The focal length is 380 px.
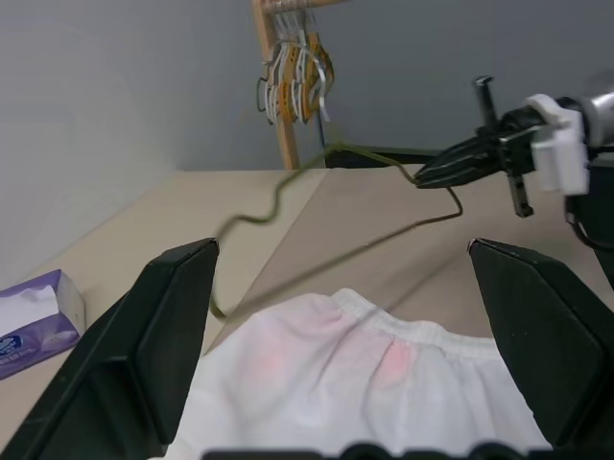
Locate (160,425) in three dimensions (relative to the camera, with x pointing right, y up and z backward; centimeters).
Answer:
(-2.6, -3.5, -6.8)

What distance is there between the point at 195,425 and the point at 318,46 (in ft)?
2.113

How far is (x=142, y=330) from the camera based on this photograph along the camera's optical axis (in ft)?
0.207

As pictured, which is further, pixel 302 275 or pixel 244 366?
pixel 302 275

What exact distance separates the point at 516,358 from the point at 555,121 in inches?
10.58

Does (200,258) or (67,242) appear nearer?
(200,258)

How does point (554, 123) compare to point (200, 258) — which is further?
point (554, 123)

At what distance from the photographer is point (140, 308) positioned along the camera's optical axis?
6.7cm

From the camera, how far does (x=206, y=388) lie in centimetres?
33.8

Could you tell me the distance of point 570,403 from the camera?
0.066 m

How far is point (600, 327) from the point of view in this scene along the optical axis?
0.203 feet

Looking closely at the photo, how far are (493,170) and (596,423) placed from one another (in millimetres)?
281

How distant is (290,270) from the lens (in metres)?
0.489

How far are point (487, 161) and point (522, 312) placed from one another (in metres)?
0.258

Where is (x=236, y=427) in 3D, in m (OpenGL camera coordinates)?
(-0.055, -0.159, -0.301)

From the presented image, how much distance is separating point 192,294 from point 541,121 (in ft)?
1.025

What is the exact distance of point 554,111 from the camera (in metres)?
0.285

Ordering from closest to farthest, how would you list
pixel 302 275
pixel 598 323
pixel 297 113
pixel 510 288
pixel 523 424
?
pixel 598 323
pixel 510 288
pixel 523 424
pixel 302 275
pixel 297 113

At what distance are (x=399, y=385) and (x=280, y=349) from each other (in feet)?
0.380

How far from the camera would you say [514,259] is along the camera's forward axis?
0.272 feet

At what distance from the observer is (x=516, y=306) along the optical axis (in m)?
0.082

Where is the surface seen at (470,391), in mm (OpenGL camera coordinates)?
(128, -124, -288)

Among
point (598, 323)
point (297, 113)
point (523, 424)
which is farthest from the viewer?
point (297, 113)
